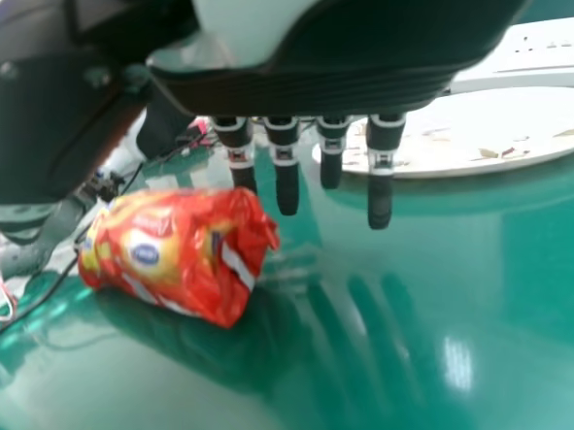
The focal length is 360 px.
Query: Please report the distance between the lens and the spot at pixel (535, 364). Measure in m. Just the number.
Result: 0.088
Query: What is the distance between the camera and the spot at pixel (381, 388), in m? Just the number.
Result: 0.103
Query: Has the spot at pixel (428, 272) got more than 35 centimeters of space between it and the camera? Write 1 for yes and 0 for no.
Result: 0
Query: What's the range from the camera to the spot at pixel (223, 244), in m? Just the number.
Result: 0.149
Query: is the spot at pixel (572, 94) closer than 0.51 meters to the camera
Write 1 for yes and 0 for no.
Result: 1
